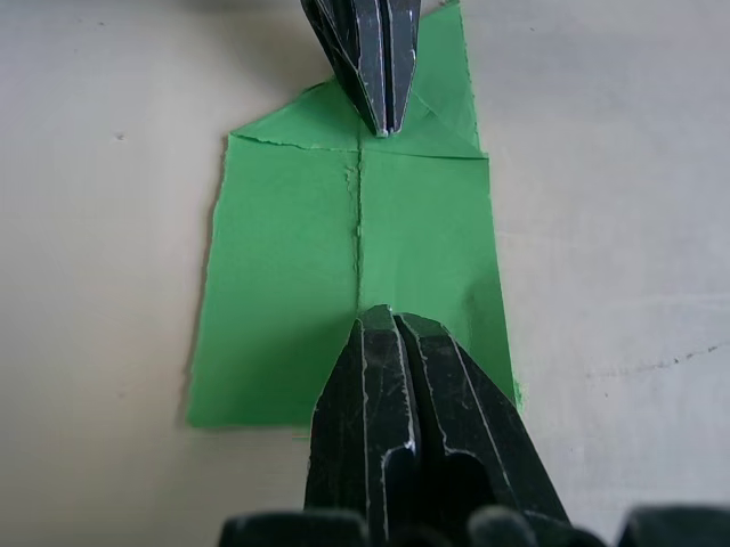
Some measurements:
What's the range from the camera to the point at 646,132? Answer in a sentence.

The z-distance from the camera to the point at 646,132 is 14.8 centimeters.

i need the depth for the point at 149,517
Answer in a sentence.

The distance from the camera to the point at 149,517 is 8.7 centimeters.

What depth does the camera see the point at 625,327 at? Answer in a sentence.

The camera sees the point at 625,327 at a depth of 11.8 centimeters.

